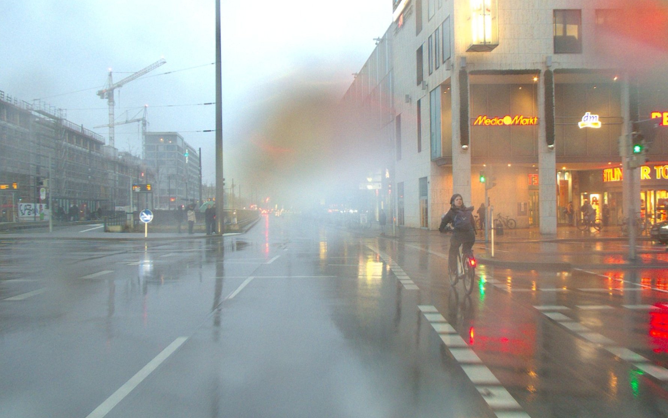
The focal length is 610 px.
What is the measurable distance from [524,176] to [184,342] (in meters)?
39.6

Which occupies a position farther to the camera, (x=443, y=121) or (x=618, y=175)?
(x=618, y=175)

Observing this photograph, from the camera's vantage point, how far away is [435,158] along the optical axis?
41.4 meters

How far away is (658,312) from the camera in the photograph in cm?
869

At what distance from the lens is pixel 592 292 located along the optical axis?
10267 mm

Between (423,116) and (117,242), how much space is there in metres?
23.6

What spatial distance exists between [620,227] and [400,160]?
60.9 feet

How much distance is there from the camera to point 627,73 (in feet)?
119

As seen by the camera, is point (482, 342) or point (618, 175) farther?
point (618, 175)

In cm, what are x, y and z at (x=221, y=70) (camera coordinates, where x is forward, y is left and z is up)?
(3574, 667, 780)

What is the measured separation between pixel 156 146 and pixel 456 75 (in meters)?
17.8

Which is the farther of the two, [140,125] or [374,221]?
[374,221]

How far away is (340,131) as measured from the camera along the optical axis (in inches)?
1856

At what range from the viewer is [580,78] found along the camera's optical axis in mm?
38420

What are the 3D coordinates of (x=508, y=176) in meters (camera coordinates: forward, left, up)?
(42.27, -12.10, 2.14)

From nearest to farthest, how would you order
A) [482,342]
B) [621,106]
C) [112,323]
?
1. [482,342]
2. [112,323]
3. [621,106]

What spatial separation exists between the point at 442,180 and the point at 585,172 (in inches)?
571

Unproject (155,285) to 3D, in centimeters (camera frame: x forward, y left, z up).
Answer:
(2934, 862, -349)

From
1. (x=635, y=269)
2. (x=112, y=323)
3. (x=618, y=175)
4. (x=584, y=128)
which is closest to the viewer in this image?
(x=635, y=269)

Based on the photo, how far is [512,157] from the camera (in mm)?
39669

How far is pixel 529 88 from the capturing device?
3941 cm

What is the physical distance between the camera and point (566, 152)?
39.5 meters

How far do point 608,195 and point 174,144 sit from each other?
34201mm
